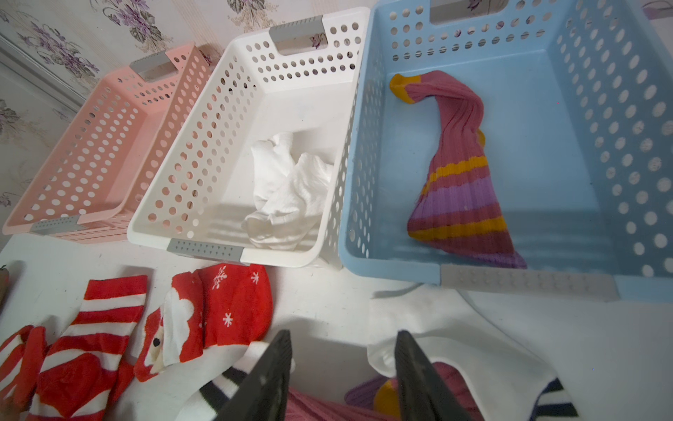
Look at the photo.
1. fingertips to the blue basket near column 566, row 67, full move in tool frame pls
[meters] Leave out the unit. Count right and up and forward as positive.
[0.238, 0.101, 0.223]
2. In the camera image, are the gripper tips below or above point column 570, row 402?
above
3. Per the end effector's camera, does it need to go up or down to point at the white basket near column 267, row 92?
up
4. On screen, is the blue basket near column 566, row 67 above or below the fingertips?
above
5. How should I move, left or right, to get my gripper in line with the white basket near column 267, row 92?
left
